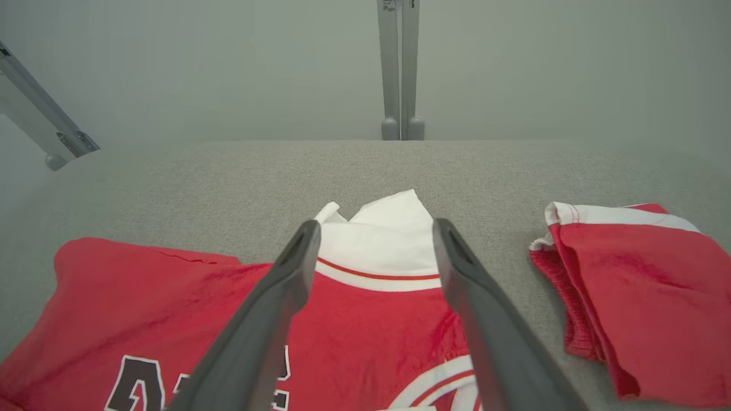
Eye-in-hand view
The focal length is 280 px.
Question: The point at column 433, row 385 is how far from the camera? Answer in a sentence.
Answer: Looking through the camera, the point at column 433, row 385 is about 19.3 cm away.

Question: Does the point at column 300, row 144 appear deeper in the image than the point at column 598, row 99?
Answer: no

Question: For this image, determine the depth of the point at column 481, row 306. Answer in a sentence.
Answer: The camera's distance to the point at column 481, row 306 comes out to 7.2 cm.

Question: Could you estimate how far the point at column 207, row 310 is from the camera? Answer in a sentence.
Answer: Relative to the camera, the point at column 207, row 310 sits at a depth of 25.0 cm.

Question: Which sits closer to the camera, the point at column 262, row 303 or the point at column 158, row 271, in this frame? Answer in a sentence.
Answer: Of the point at column 262, row 303 and the point at column 158, row 271, the shallower in depth is the point at column 262, row 303.

